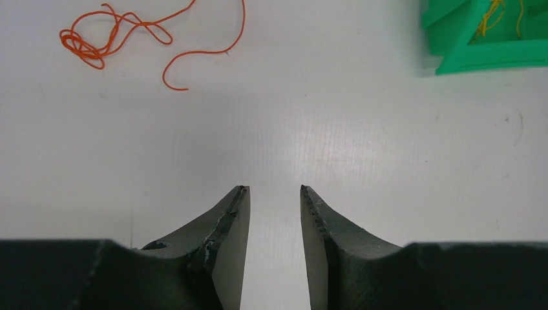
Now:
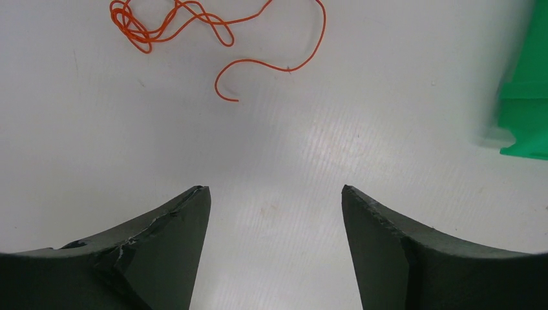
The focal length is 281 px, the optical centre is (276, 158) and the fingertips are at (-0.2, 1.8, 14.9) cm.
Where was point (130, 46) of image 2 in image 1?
[85, 66]
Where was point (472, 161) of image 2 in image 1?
[419, 92]
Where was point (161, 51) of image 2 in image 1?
[113, 64]
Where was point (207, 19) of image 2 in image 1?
[144, 26]
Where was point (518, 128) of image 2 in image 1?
[443, 50]
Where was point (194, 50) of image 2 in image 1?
[140, 55]
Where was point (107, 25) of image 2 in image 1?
[62, 53]
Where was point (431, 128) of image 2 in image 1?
[371, 72]
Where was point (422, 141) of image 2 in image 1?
[367, 85]
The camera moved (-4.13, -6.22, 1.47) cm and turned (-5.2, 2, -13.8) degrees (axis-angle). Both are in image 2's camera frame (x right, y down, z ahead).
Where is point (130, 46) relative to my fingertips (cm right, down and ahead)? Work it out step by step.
In image 1: (85, 66)
Lens distortion: small
Corrected for the turn = (85, 66) rotated by (5.2, -2, 13.8) degrees = (94, -13)
Shift in y = -13 - 46 = -59 px
Pixels from centre = -13 - 158 = -171 px
Depth = (focal length * move down - pixels from centre * move ahead) / shift = (281 * (-6.22) - (-171) * 1.47) / (-59) = (-1747.82 - (-251.37)) / (-59) = -1496.45 / (-59) = 25.4 cm
Right of the camera ≈ -13.3 cm
Down from the camera ≈ -10.3 cm
Offset = (right, down, depth) - fingertips = (-13.3, -10.3, 25.4) - (-0.2, 1.8, 14.9) = (-13.1, -12.1, 10.5) cm
Would the fingertips close on that exact spot? no
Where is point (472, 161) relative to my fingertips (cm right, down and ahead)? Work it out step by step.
In image 1: (419, 92)
Lens distortion: small
Corrected for the turn = (419, 92) rotated by (5.2, -2, 13.8) degrees = (424, 102)
Shift in y = 102 - 161 = -59 px
Pixels from centre = 102 - 158 = -56 px
Depth = (focal length * move down - pixels from centre * move ahead) / shift = (281 * (-6.22) - (-56) * 1.47) / (-59) = (-1747.82 - (-82.32)) / (-59) = -1665.5 / (-59) = 28.2 cm
Right of the camera ≈ 20.0 cm
Down from the camera ≈ 0.2 cm
Offset = (right, down, depth) - fingertips = (20.0, 0.2, 28.2) - (-0.2, 1.8, 14.9) = (20.2, -1.6, 13.3) cm
Would the fingertips close on that exact spot? no
